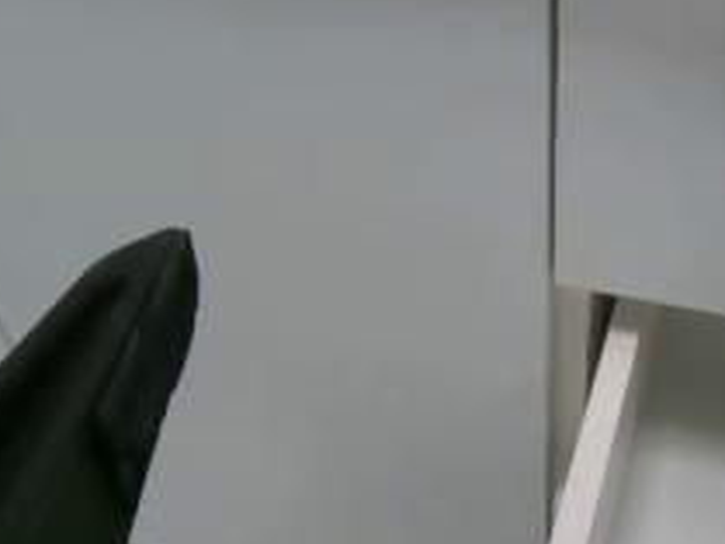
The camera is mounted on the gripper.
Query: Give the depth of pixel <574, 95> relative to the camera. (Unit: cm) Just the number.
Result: 49.9
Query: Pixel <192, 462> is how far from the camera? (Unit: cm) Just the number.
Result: 86.3
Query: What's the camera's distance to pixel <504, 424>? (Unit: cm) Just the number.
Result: 69.1
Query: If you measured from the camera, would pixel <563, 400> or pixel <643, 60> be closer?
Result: pixel <643, 60>
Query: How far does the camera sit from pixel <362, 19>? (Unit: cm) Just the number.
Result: 51.2
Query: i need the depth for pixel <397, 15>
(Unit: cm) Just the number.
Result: 50.3
